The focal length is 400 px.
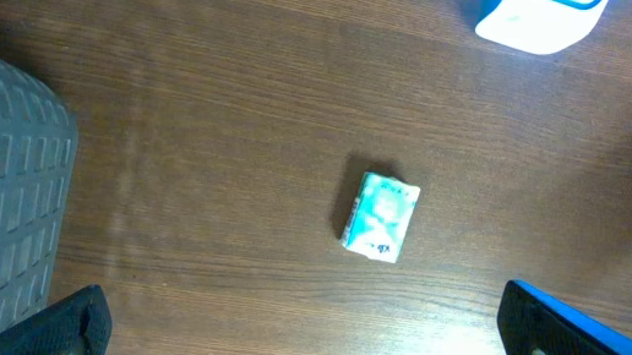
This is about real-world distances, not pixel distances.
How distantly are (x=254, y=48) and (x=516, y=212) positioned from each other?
31.6cm

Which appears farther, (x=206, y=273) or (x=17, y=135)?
(x=206, y=273)

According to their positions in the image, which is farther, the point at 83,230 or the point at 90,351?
the point at 83,230

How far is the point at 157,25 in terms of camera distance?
36.5cm

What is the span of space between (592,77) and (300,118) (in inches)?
12.29

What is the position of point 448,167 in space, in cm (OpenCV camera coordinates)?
(13.5, -1.1, 40.7)

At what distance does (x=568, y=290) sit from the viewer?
1.417 feet

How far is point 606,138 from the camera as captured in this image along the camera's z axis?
425 millimetres

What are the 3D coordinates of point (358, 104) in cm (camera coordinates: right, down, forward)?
(4.2, -7.2, 39.2)

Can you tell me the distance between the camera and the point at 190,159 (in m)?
0.377

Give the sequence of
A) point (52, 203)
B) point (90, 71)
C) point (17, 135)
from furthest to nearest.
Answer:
point (90, 71), point (52, 203), point (17, 135)

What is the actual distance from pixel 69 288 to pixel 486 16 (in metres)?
0.471

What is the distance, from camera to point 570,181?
0.423m

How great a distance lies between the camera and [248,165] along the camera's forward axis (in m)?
0.384

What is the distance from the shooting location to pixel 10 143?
0.224 meters

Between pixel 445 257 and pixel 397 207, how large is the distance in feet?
0.289

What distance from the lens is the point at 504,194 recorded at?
0.416 metres

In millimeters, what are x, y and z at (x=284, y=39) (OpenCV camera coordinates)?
(-30, -133, 380)

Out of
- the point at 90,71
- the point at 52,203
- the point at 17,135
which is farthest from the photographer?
the point at 90,71

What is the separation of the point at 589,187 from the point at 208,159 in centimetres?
39.9

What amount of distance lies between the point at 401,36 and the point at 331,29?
0.231ft

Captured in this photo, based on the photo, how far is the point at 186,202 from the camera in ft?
1.245

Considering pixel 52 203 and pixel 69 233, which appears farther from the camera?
pixel 69 233
